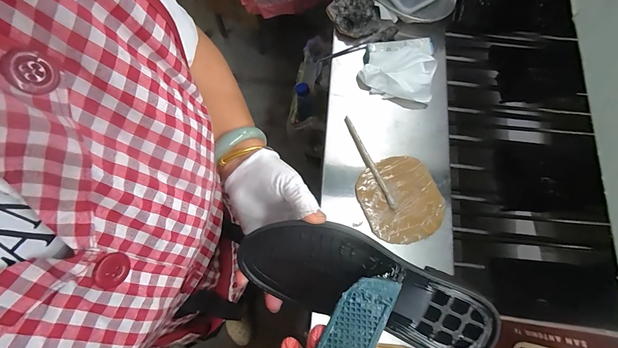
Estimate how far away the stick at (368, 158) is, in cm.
57.0
